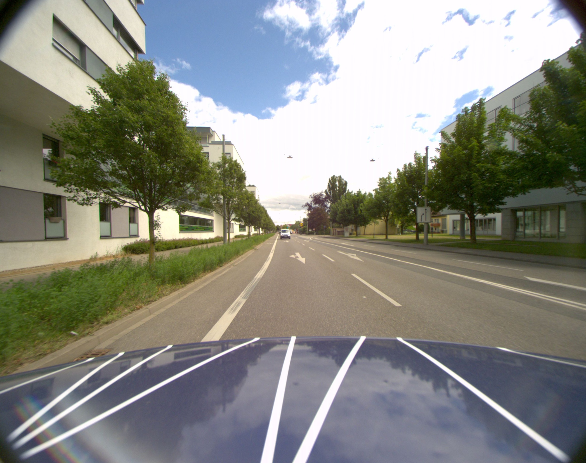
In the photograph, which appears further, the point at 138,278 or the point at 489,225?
the point at 489,225

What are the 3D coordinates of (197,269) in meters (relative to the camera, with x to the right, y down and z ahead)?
(-3.19, 1.19, 6.79)

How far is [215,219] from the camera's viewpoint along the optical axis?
1401 inches

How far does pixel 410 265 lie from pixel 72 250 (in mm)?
17498

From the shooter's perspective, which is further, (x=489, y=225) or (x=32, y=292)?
(x=489, y=225)

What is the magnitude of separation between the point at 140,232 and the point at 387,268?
59.6 feet

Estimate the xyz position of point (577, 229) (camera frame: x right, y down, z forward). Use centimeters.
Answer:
(2219, -32, 1610)

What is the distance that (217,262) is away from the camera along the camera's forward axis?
794 centimetres

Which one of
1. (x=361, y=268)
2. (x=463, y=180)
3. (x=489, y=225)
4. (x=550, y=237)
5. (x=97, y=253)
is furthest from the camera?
(x=489, y=225)

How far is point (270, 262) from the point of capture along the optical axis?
1093 centimetres

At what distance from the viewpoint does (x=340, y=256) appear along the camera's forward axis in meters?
12.8

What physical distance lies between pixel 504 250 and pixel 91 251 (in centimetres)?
2721

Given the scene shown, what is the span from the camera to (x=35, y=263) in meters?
9.42

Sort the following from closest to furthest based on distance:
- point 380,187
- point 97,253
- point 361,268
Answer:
point 361,268, point 97,253, point 380,187

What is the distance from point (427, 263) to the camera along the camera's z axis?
417 inches

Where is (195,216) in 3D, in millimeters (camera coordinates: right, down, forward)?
(-12993, -2325, 27188)

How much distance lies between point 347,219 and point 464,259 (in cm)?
3332

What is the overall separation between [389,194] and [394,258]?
22.0 meters

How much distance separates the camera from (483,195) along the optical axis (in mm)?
15413

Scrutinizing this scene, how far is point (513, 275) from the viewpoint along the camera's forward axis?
7.72 m

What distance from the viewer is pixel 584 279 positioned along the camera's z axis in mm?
7251

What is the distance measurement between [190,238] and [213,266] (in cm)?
1791
